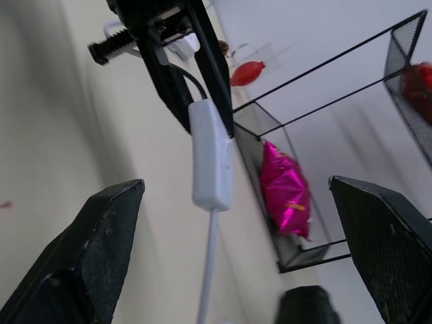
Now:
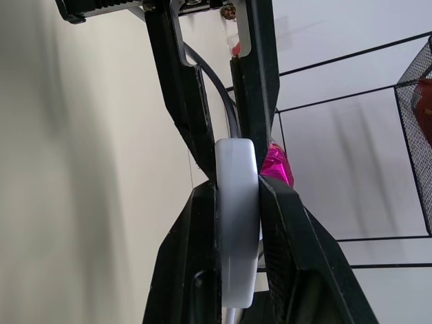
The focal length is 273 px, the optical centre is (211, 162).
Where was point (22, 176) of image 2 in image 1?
[78, 184]
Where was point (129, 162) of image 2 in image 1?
[152, 175]
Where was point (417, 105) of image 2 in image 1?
[404, 90]
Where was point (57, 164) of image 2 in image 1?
[99, 176]
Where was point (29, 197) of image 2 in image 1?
[84, 199]
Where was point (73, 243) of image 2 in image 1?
hidden
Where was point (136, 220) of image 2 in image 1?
[164, 220]
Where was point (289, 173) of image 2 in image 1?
[301, 176]
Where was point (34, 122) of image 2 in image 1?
[80, 149]
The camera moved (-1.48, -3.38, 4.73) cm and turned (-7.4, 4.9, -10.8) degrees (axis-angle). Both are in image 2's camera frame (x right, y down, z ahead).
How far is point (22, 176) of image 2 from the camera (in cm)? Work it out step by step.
Same point in image 1: (78, 184)
Lens distortion: small
Without the rotation = (78, 184) rotated by (7.4, -4.9, 10.8) degrees = (49, 120)
Parallax in y = 120 - 176 = -56 px
Pixels from centre = 120 - 162 = -42 px
Depth = (focal length · move down - pixels from centre · move ahead) / parallax = (273 · (-3.38) - (-42) · 4.73) / (-56) = (-922.74 - (-198.66)) / (-56) = -724.08 / (-56) = 12.9 cm
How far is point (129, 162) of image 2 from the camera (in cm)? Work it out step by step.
Same point in image 1: (152, 175)
Lens distortion: small
Without the rotation = (152, 175) rotated by (7.4, -4.9, 10.8) degrees = (129, 126)
Parallax in y = 126 - 162 = -36 px
Pixels from centre = 126 - 162 = -36 px
Depth = (focal length · move down - pixels from centre · move ahead) / parallax = (273 · (-3.38) - (-36) · 4.73) / (-36) = (-922.74 - (-170.28)) / (-36) = -752.46 / (-36) = 20.9 cm
